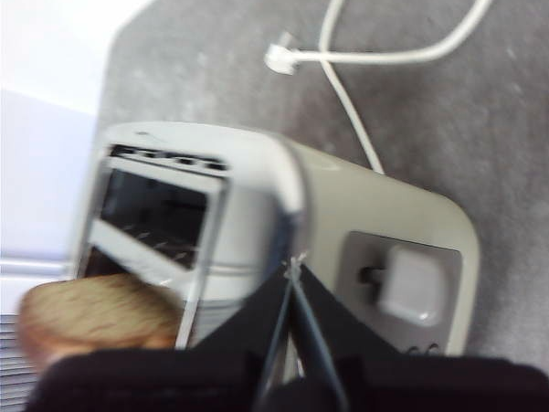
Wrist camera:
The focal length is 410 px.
If the photo were rotated a quarter turn counterclockwise, would the slice near 78,316 end up nearer the top or bottom?
Answer:
bottom
If this camera image were flipped horizontally once, which side of the slice near 78,316 would the toaster near 283,208 be on: right or left?
Answer:
left
